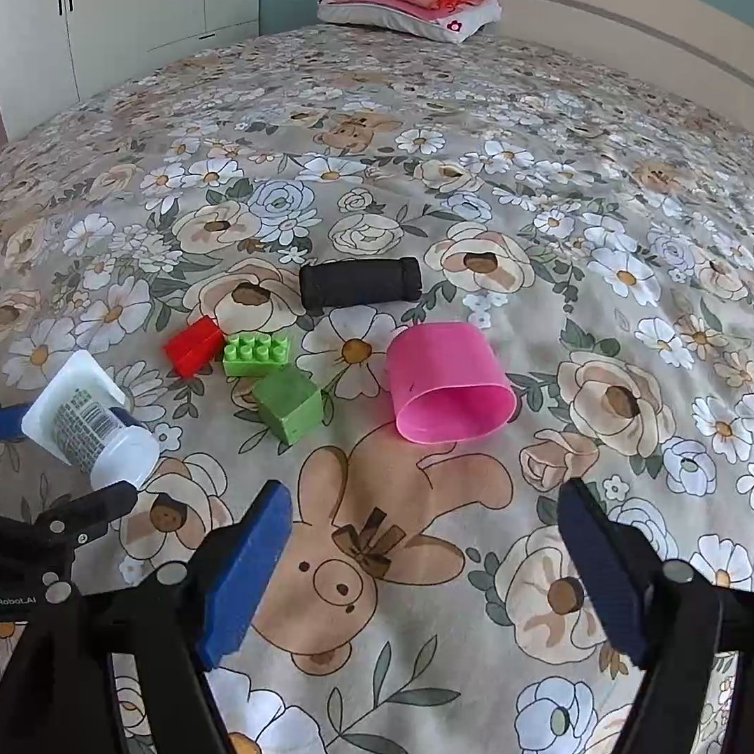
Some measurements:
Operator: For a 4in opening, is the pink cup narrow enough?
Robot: Yes
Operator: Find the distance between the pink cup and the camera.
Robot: Roughly 8.6in
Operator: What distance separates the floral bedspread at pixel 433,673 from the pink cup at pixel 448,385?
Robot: Roughly 5.7in
